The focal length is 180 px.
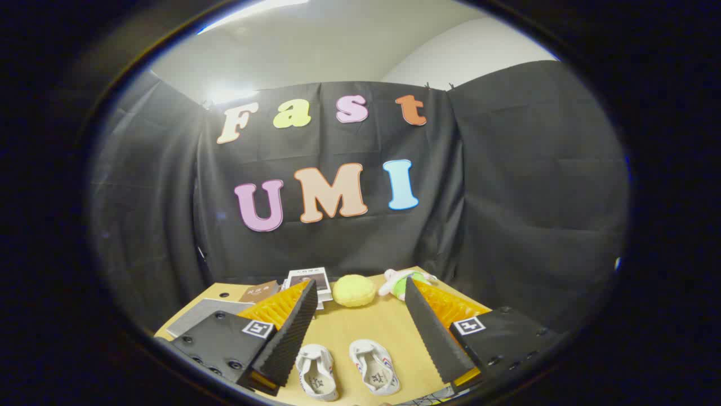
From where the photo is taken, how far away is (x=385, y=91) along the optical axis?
106.1 cm

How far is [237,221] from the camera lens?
3.024ft

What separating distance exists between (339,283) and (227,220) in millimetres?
822

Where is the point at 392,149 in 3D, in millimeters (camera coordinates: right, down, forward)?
(168, -428, 1069)

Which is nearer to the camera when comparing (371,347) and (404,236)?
(371,347)

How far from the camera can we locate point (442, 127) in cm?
108.6

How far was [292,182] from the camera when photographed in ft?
3.20

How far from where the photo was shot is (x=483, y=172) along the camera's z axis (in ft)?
3.09

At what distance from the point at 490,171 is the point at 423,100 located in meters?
0.78

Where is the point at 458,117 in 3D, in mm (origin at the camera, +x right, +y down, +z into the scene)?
(686, -781, 1062)

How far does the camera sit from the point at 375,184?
3.459 ft

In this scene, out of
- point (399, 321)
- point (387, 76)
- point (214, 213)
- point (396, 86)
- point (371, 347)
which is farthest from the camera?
point (387, 76)

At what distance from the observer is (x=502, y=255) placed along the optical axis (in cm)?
79.9

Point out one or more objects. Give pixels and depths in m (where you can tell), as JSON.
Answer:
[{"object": "table", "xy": [360, 324], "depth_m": 0.502}, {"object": "booklet", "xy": [321, 283], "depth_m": 0.638}, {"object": "brown card", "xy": [258, 292], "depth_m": 0.621}, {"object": "grey flat board", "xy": [197, 316]}, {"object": "round yellow plush", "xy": [354, 290], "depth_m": 0.605}]

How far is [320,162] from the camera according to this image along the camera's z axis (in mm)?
1000

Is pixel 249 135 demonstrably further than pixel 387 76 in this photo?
No

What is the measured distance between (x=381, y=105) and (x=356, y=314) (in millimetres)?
1332

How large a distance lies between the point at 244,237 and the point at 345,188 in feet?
2.29
